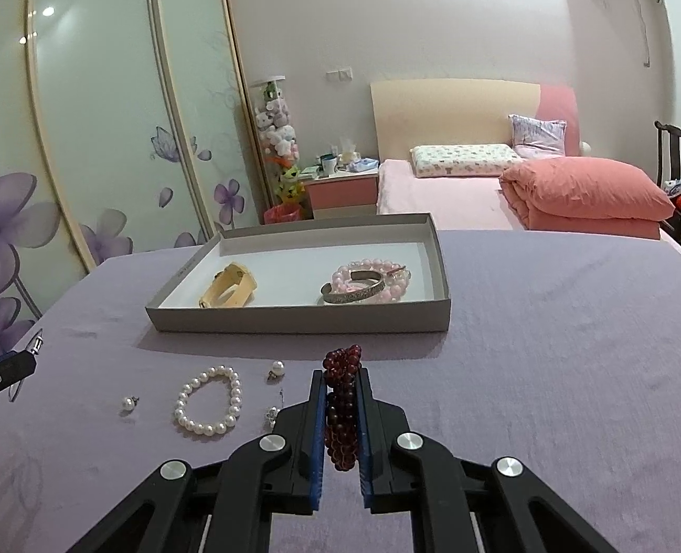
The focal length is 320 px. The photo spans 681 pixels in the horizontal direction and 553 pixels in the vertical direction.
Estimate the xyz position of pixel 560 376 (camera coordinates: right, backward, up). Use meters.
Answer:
(0.176, -0.205, -0.076)

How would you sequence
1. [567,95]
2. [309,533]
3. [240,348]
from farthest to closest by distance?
[567,95]
[240,348]
[309,533]

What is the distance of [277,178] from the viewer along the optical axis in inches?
85.98

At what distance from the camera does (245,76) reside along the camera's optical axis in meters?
1.98

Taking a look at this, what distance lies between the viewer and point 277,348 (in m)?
0.29

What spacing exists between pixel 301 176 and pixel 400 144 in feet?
2.29

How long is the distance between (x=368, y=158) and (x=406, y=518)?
2263 millimetres

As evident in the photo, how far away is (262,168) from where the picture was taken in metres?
2.34

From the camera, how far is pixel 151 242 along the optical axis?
1251 mm

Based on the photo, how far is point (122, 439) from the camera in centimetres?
20.9

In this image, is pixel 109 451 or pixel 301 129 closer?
pixel 109 451

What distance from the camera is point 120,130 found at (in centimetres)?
102.0

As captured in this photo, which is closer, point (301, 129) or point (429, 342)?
point (429, 342)

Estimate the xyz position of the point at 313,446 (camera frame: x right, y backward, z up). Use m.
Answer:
(-0.007, -0.072, -0.042)

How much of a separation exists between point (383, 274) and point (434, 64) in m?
2.09

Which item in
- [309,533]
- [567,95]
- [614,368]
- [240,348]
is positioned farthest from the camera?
[567,95]

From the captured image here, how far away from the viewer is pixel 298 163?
2267 mm

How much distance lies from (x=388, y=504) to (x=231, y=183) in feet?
6.84

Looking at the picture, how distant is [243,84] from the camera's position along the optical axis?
1978 millimetres

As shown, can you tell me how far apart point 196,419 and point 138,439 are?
0.06 meters

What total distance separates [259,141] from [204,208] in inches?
35.84

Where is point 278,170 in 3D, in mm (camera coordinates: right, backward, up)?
(-432, -2158, 742)

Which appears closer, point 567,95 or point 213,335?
point 213,335
